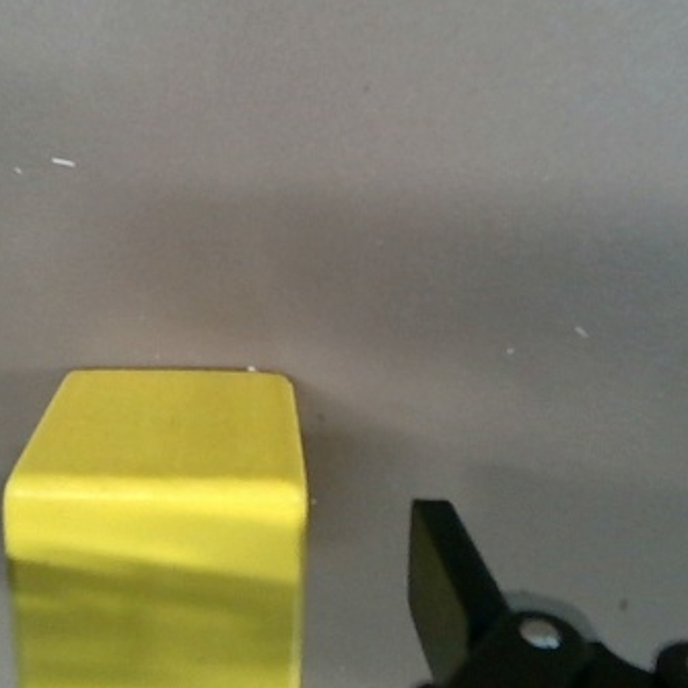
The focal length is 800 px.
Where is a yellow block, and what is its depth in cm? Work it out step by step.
Position in the image: (155, 489)
Opposite edges: (7, 545), (303, 545)
Size in the image = 303 − 7 = 296 px
Actual size ≈ 4.9 cm
Depth = focal length × actual size / size in the image = 800 × 4.9 / 296 = 13.2 cm
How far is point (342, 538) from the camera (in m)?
0.183
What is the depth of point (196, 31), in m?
0.160
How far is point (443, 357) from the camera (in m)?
0.173
